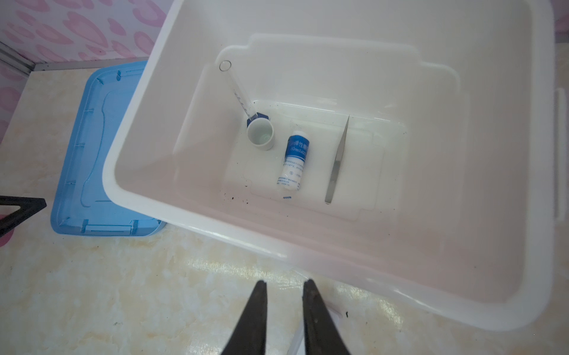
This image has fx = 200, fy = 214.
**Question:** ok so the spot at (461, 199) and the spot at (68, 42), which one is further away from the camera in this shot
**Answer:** The spot at (68, 42)

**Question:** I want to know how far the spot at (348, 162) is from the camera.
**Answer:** 31.1 centimetres

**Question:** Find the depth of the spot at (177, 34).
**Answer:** 21.1 centimetres

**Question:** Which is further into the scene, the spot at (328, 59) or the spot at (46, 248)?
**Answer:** The spot at (46, 248)

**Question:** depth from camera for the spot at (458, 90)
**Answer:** 21.1 centimetres

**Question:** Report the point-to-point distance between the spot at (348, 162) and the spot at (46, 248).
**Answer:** 57.9 centimetres

